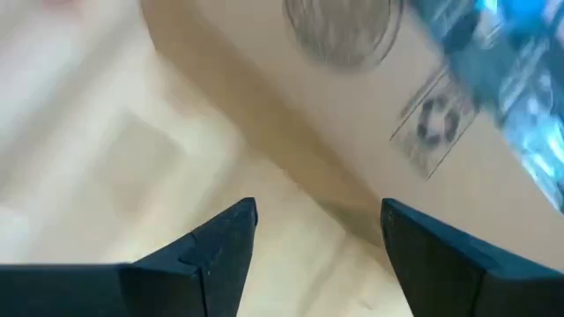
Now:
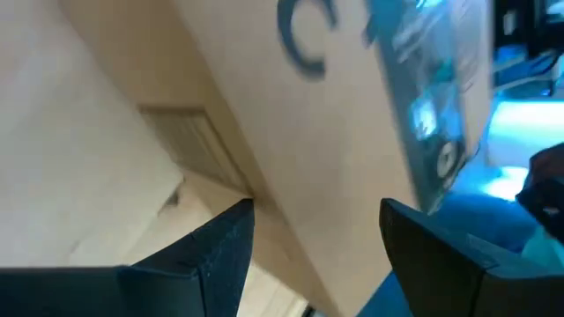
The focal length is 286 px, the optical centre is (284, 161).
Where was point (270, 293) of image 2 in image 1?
out of view
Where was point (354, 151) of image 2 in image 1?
out of view
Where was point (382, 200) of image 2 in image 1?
on the gripper
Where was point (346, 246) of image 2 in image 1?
out of view
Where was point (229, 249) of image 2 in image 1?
on the gripper
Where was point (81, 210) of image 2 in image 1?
out of view
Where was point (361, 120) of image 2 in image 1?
out of view
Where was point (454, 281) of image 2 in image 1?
on the gripper
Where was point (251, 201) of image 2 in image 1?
on the gripper
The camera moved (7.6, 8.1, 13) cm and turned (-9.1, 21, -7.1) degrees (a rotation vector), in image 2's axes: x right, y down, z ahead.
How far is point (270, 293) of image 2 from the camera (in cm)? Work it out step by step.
Match in image 1: out of view, so can't triangulate
Estimated depth ≈ 23.9 cm
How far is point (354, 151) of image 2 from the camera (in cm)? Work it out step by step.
Match in image 1: out of view, so can't triangulate
Estimated depth ≈ 12.3 cm
